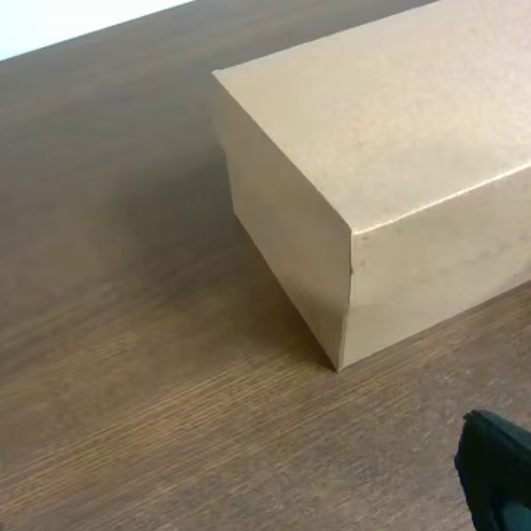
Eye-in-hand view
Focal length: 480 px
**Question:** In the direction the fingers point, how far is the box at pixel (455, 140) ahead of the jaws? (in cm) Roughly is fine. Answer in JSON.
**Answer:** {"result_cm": 12}

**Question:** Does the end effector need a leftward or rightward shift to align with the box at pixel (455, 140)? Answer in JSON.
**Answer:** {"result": "right"}

